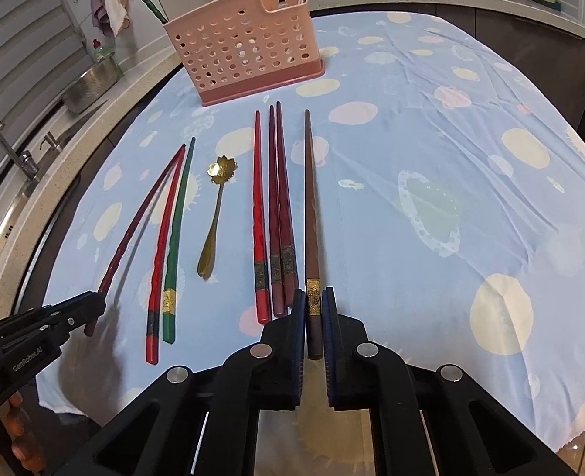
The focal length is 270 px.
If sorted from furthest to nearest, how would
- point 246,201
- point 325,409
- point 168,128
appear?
point 168,128 > point 246,201 > point 325,409

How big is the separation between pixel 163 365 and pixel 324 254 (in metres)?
0.133

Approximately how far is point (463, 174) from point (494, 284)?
0.087m

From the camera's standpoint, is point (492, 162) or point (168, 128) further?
point (168, 128)

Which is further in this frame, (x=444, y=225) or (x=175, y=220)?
(x=175, y=220)

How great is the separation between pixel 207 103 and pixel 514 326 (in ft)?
1.396

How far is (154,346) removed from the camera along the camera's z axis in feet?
0.530

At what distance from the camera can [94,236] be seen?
0.265 m

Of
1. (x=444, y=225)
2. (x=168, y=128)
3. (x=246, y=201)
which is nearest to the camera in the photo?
(x=444, y=225)

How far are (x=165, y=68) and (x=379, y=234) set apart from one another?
67.7cm

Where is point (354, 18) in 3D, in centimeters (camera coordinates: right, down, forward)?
(12.1, -46.7, 42.6)

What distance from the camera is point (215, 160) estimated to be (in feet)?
0.848

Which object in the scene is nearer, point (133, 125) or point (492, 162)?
point (492, 162)

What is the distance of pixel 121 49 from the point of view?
2.333ft

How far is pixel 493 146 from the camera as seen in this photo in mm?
171

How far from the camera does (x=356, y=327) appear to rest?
0.088 meters

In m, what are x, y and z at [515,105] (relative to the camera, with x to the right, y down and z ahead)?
(0.238, -0.143, 0.190)

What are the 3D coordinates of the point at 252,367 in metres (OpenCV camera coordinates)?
(-0.012, 0.035, 0.068)

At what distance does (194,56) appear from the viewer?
0.286 meters

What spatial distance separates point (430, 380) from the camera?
63 millimetres

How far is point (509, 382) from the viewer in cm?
8.9

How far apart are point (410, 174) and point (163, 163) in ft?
0.893

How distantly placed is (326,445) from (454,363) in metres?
0.076
